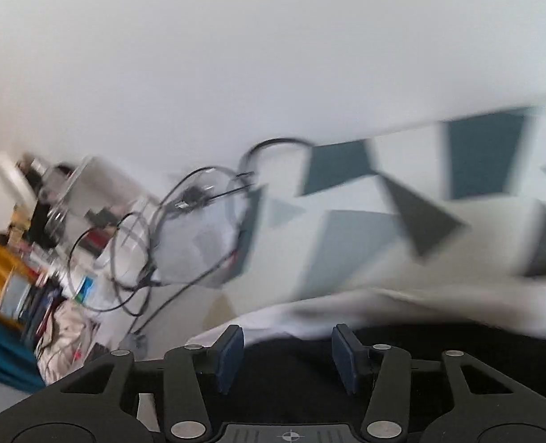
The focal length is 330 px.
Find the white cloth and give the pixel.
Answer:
(436,309)

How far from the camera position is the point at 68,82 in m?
0.507

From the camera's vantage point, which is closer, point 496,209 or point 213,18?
point 496,209

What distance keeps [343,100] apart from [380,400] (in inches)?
15.13

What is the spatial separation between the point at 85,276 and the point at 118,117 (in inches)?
17.01

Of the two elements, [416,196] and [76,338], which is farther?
[76,338]

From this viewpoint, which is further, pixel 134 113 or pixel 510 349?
pixel 134 113

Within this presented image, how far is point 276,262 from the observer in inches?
15.16

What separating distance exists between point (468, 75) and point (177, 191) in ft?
1.725

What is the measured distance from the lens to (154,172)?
66.2 centimetres

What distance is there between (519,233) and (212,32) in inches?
15.62

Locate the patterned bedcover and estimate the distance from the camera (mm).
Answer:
[391, 210], 316 mm

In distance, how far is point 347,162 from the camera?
40.4cm

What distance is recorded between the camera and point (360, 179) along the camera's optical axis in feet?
1.220

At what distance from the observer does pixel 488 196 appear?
0.248 m

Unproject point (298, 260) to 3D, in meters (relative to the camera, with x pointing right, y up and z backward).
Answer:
(0.027, -0.043, -0.363)

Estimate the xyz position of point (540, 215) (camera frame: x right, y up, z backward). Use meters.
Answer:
(0.209, 0.011, -0.203)

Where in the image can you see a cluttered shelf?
(35, 231)

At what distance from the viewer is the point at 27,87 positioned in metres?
0.541

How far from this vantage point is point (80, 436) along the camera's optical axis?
0.046 meters
